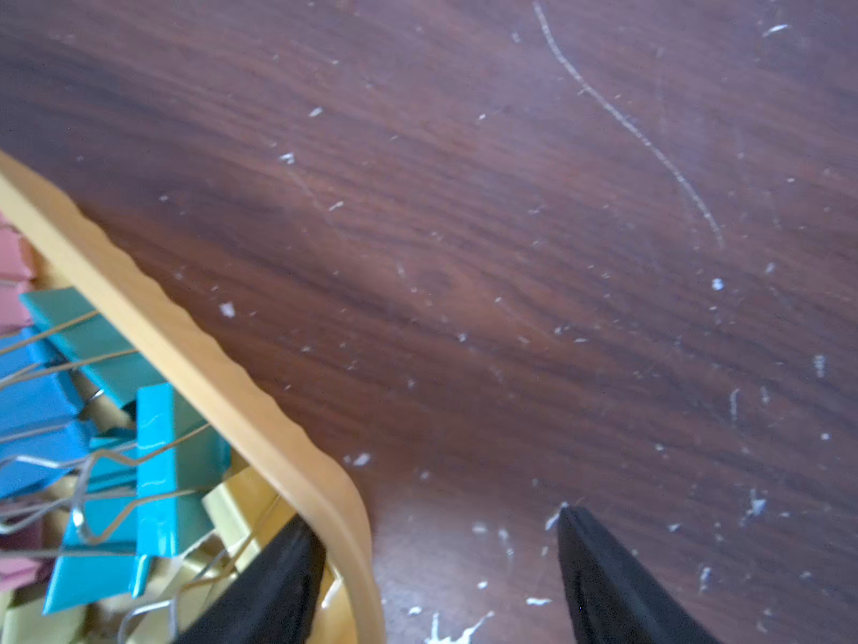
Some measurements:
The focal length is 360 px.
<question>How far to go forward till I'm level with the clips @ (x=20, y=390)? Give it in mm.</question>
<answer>36</answer>
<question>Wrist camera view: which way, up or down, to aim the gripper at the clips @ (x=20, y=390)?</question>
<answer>up</answer>
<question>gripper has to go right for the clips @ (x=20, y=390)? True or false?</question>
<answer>false</answer>
